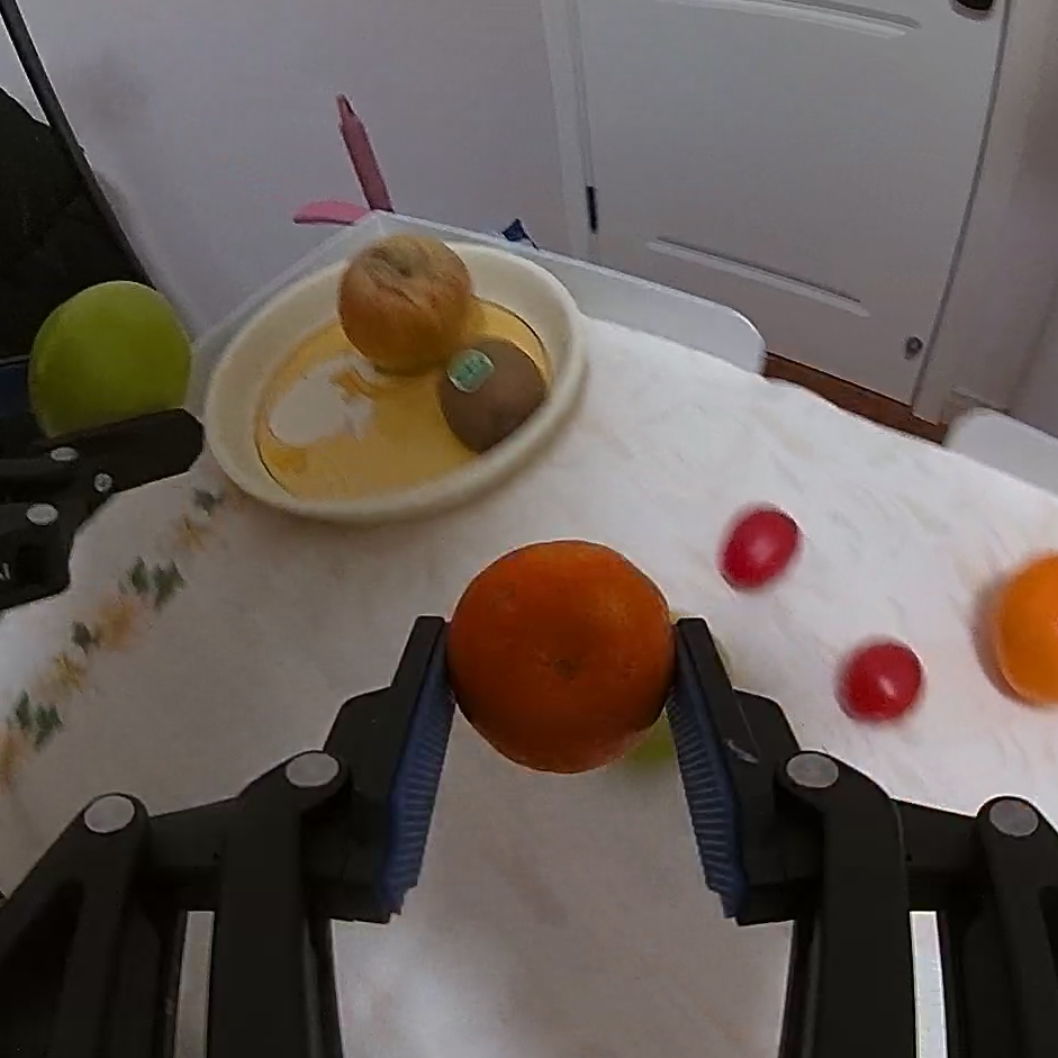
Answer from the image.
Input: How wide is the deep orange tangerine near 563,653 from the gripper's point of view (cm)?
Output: 3.5 cm wide.
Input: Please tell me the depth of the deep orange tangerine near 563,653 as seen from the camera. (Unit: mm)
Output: 101 mm from the camera.
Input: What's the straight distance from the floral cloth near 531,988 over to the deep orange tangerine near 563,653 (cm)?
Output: About 16.3 cm apart.
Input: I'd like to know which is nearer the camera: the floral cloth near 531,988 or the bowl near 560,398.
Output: The closer one is the floral cloth.
